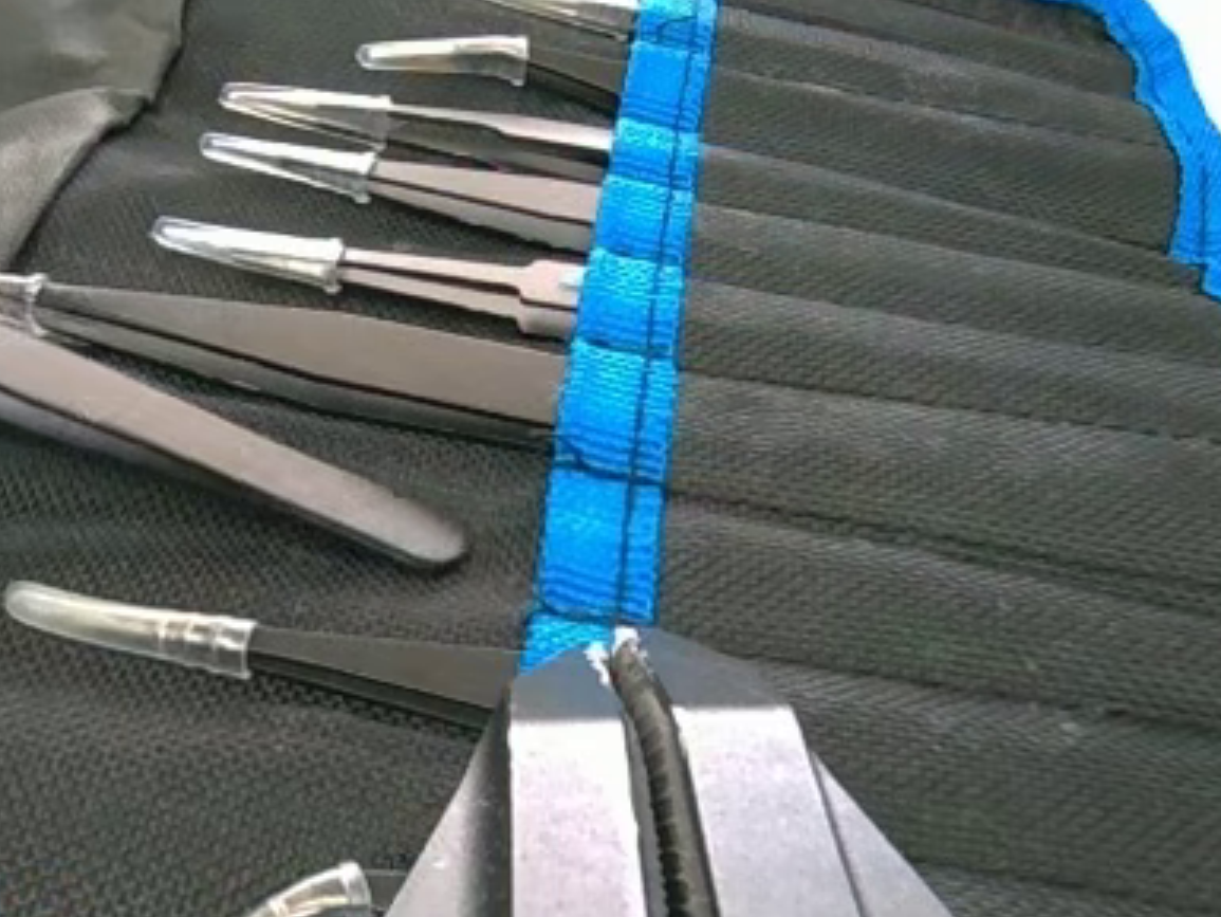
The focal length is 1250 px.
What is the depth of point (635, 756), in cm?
7.5
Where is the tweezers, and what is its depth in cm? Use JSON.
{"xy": [344, 363], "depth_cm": 15.2}
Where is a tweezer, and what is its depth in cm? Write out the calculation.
Pixel: (534, 296)
Edge pixels: (157, 242), (575, 302)
Apparent size = √((575 − 157)² + (302 − 242)²) = 422 px
Physical size ≈ 5.7 cm
Depth = focal length × physical size ÷ apparent size = 1250 × 5.7 ÷ 422 = 16.9 cm
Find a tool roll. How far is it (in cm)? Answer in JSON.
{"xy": [943, 426], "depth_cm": 15.3}
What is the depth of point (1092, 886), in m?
0.117
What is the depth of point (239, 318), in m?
0.155
